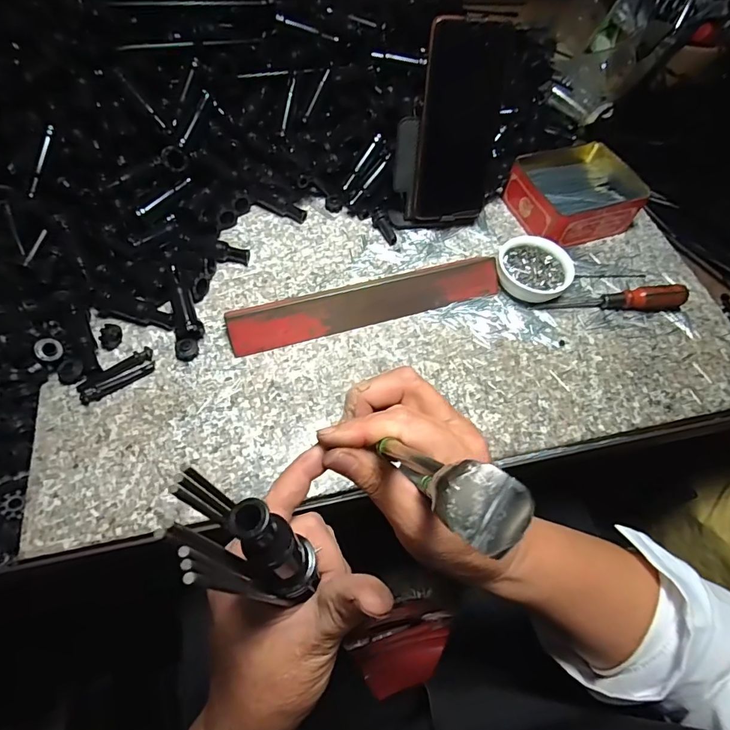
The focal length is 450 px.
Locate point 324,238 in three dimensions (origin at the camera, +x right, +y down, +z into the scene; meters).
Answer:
(-0.043, -0.134, 0.472)

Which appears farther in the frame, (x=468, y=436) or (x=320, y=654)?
(x=468, y=436)

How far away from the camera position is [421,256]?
0.471 metres

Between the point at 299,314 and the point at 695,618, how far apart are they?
1.103ft

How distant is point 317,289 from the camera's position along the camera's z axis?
1.433 ft

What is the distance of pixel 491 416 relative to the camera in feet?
1.247

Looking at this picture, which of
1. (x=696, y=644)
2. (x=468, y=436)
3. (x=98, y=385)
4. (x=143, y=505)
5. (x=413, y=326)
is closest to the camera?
(x=468, y=436)

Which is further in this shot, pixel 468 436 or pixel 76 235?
pixel 76 235

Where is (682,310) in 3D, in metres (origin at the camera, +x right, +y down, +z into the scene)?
(0.328, -0.057, 0.466)

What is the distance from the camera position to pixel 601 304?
45.0 cm

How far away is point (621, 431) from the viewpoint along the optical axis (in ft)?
1.262

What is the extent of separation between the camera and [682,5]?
0.576 metres

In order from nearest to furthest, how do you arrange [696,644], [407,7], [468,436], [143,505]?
[468,436] → [696,644] → [143,505] → [407,7]

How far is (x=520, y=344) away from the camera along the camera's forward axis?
42.2 cm

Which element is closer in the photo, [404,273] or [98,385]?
[98,385]

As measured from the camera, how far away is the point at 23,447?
0.330 m

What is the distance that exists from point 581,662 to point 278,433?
265 millimetres

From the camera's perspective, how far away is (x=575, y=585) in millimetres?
256

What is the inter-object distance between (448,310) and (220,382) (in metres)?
0.222

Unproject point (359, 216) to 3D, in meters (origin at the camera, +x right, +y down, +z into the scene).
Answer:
(-0.006, -0.162, 0.490)

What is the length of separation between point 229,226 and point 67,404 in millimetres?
228

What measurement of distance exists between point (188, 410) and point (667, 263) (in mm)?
516

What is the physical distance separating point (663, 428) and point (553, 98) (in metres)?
0.481
